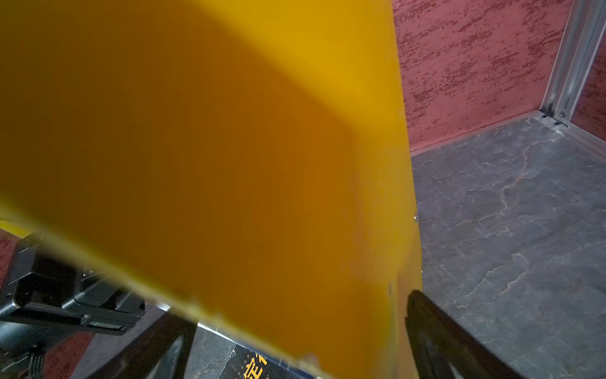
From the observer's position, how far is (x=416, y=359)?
0.086 metres

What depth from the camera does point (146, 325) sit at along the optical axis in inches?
19.93

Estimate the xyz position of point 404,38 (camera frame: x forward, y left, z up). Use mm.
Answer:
(376, -184, 240)

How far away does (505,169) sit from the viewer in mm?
384

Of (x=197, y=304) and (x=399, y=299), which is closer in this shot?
(x=197, y=304)

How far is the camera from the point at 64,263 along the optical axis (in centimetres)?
17.5

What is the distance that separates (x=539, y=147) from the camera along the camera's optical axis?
0.382 metres

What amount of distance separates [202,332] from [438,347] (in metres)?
0.485

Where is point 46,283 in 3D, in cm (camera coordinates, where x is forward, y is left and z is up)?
(16.1, 19.1, -7.0)

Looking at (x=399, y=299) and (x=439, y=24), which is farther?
(x=439, y=24)

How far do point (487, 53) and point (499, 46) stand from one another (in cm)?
1.9

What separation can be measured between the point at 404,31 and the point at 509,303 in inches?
16.19

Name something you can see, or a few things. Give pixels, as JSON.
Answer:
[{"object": "blurred yellow side panel", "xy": [213, 147]}, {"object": "black book", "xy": [249, 369]}]

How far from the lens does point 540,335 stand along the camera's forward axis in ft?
0.801

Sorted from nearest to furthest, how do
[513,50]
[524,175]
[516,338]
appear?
1. [516,338]
2. [524,175]
3. [513,50]

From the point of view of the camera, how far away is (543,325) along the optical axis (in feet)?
0.814

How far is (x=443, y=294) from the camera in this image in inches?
12.03

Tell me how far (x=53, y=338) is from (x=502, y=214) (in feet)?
1.797
